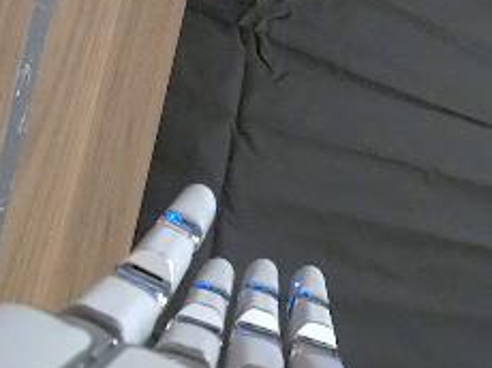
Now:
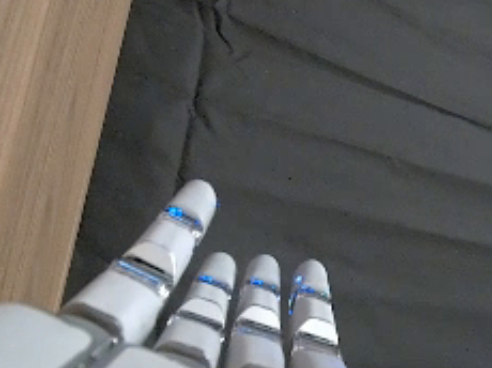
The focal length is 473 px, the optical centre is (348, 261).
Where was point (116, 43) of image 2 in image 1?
[167, 69]
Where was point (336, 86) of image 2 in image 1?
[372, 102]
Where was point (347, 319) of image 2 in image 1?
[380, 329]
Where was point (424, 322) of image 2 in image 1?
[462, 332]
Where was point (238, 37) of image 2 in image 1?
[277, 58]
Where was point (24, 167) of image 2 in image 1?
[90, 187]
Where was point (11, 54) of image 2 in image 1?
[83, 82]
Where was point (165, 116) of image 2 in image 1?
[209, 136]
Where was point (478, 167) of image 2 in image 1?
out of view
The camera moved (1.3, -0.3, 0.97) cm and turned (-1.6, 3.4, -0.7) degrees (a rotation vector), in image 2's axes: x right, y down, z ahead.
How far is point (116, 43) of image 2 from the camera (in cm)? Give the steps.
Match in image 1: (167, 69)
Lens distortion: small, but non-square pixels can throw off triangulation
Depth by eye ≈ 45.8 cm
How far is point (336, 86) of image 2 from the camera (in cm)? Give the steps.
Match in image 1: (372, 102)
Lens distortion: small, but non-square pixels can throw off triangulation
Depth by eye ≈ 65.2 cm
